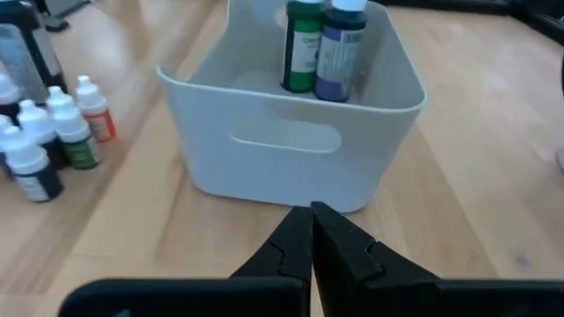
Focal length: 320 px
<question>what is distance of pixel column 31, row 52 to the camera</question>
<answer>24.0 centimeters.</answer>
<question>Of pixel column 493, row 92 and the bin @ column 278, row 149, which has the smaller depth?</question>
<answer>The bin @ column 278, row 149.</answer>
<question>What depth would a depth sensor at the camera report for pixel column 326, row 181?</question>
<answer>18.1 centimeters.</answer>
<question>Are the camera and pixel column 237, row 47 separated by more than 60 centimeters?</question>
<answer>No.</answer>
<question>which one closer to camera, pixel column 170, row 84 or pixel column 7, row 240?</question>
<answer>Pixel column 170, row 84.</answer>
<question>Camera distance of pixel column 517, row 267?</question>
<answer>18.2 centimeters.</answer>
